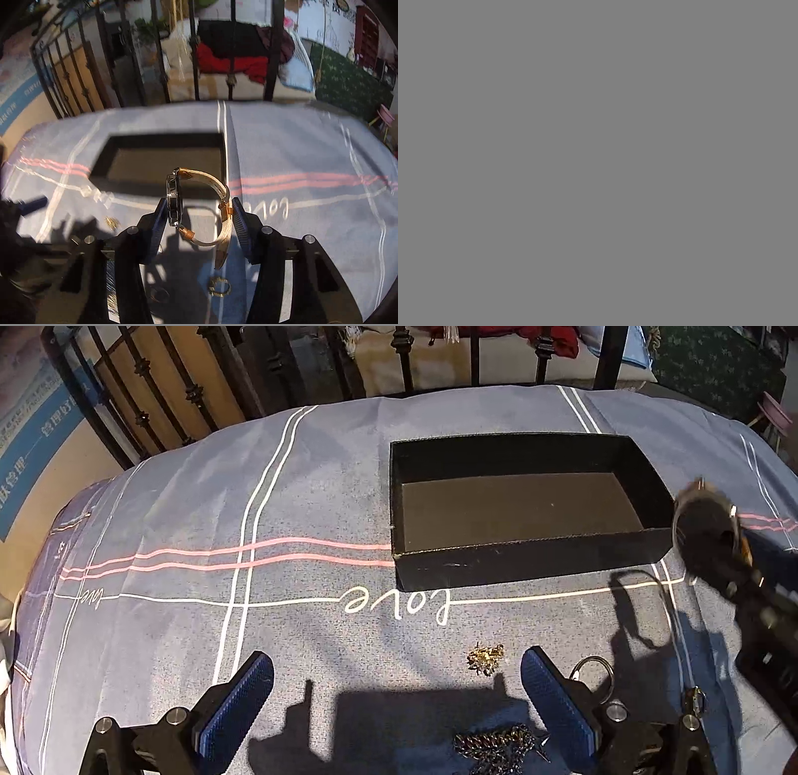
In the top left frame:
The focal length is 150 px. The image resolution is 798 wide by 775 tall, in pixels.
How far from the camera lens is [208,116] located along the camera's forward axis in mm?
306

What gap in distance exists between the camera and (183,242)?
0.169 m

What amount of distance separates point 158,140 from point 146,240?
0.194m

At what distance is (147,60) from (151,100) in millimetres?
518

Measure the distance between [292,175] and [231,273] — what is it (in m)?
0.162

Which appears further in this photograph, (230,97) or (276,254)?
(230,97)

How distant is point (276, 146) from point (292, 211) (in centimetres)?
11.5

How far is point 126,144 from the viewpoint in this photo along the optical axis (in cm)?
25.6

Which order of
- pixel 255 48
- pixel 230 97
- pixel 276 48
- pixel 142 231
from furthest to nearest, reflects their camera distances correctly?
pixel 255 48, pixel 230 97, pixel 276 48, pixel 142 231

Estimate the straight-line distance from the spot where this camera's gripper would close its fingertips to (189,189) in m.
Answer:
0.059

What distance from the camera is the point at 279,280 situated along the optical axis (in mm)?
42

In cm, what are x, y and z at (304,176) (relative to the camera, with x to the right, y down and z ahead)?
(16.2, 2.1, 19.6)

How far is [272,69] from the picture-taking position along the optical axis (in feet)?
1.125

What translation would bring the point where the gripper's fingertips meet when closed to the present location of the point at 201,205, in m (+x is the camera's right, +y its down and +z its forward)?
(0.003, 0.019, 0.068)

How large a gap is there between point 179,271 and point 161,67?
0.531 m

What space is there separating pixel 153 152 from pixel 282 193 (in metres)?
0.218

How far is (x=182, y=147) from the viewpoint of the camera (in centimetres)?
25.6

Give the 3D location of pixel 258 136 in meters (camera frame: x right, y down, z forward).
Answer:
(0.105, -0.047, 0.255)

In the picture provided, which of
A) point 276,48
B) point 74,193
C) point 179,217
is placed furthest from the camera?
point 276,48

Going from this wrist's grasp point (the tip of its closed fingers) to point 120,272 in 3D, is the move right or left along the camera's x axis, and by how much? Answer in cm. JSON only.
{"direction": "left", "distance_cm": 3.5}

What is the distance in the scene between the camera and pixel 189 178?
145mm

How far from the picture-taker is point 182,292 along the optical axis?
128mm

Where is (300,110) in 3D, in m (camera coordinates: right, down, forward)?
(0.245, -0.126, 0.294)

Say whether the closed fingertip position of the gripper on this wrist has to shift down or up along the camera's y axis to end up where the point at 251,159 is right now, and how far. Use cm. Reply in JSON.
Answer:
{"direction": "up", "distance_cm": 4.2}

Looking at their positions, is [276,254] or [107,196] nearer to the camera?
[276,254]

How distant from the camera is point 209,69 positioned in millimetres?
805

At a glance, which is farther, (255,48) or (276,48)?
(255,48)
